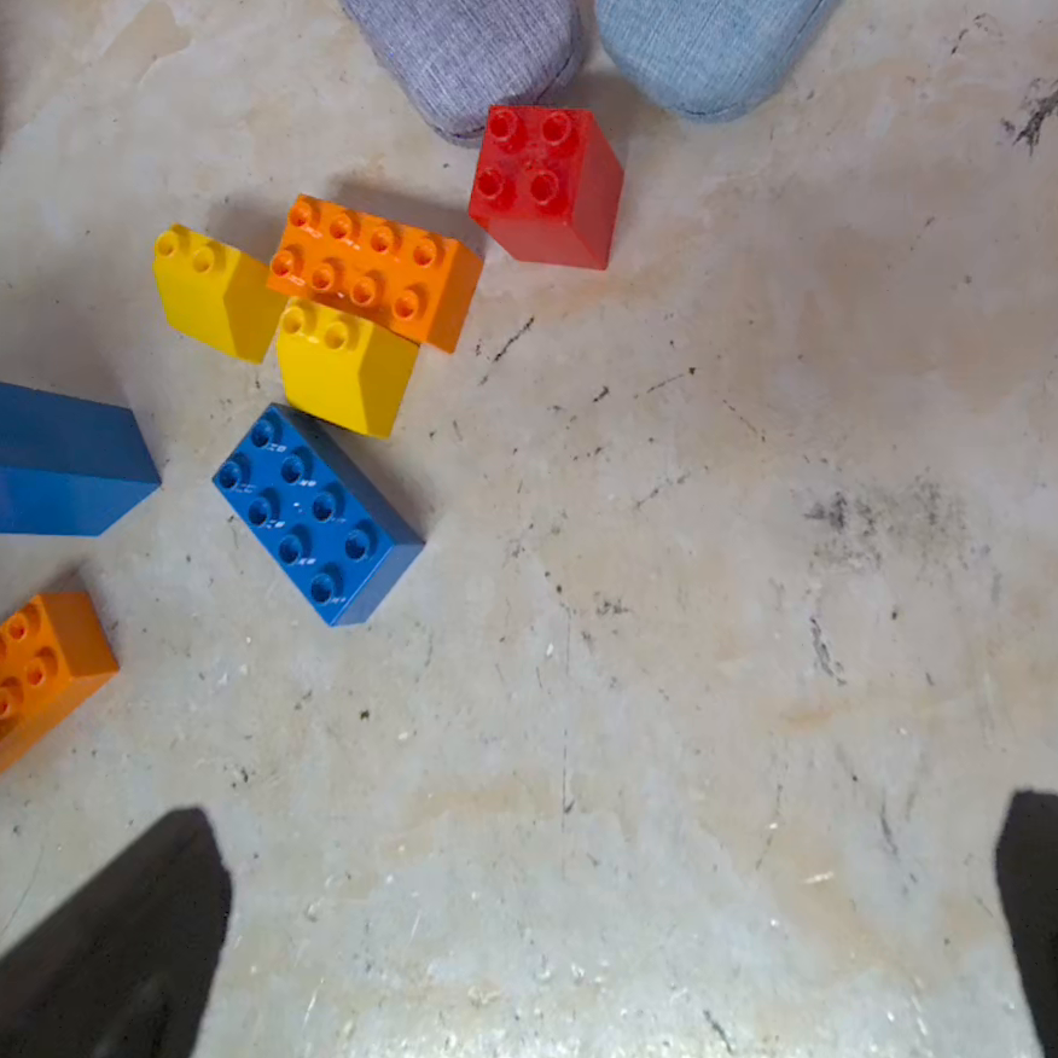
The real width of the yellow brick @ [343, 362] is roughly 41 millimetres.
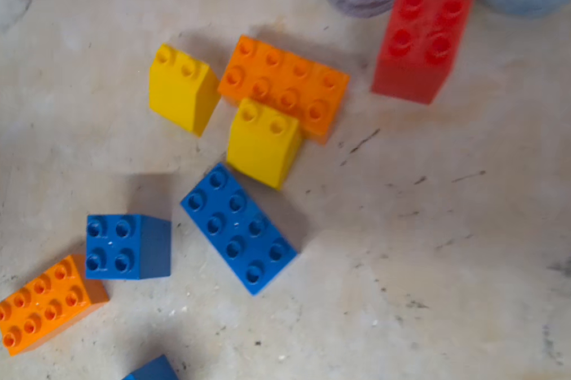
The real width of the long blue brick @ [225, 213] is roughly 31 millimetres.
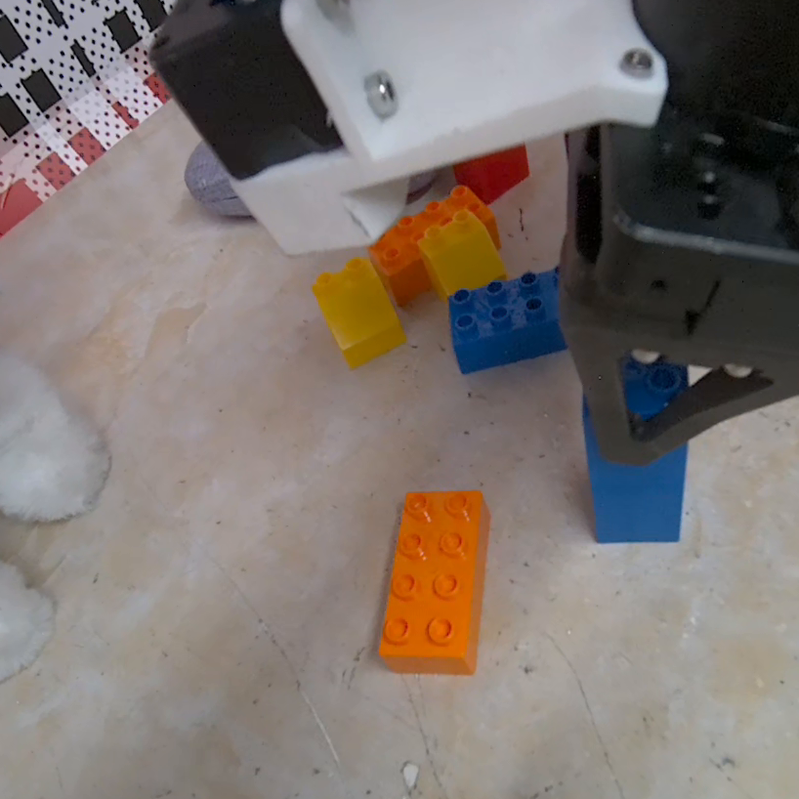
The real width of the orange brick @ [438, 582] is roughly 35 millimetres.
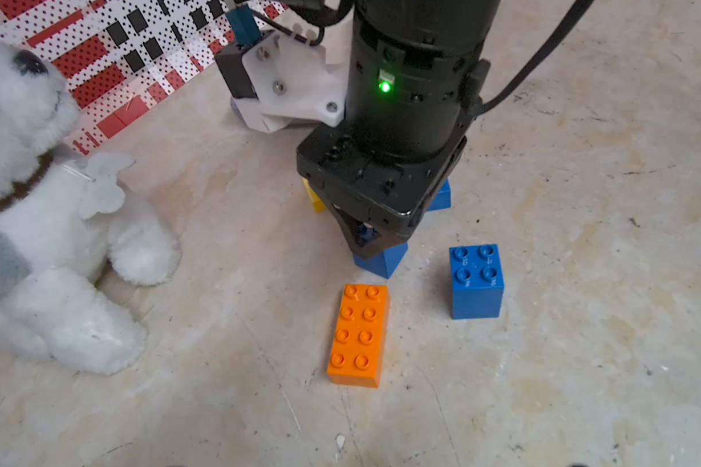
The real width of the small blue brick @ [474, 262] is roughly 32 millimetres.
